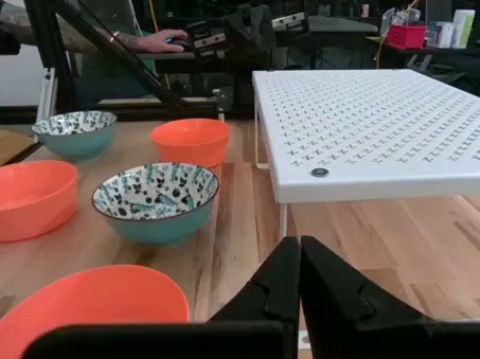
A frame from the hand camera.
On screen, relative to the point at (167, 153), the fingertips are lower.
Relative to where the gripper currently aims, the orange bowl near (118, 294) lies 12.2 centimetres to the left and 10.5 centimetres down.
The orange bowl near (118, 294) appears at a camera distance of 25.3 centimetres.
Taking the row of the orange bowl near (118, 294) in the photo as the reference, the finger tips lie above it.
